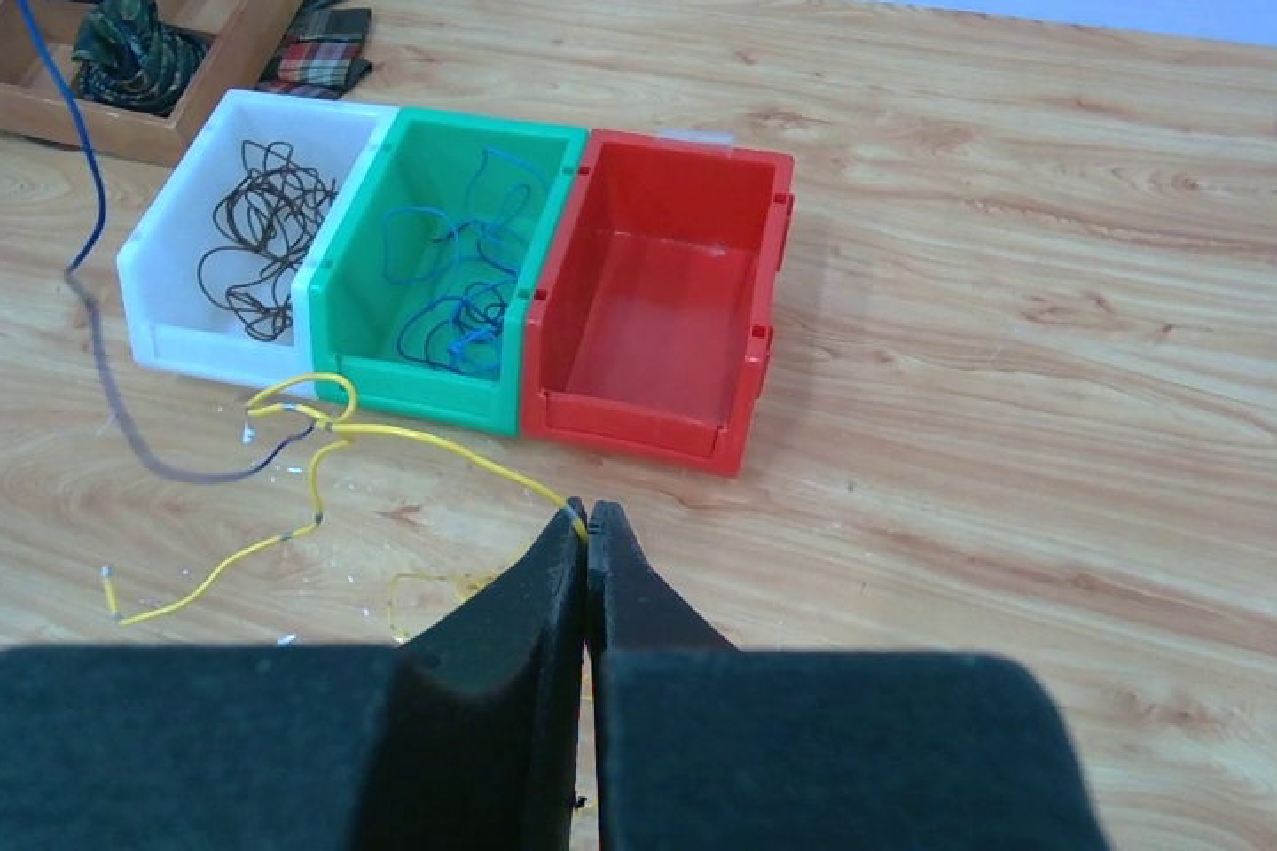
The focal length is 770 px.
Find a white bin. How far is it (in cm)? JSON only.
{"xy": [190, 337], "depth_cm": 44.0}
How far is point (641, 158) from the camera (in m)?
0.446
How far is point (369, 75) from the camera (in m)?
0.603
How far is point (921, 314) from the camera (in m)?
0.468
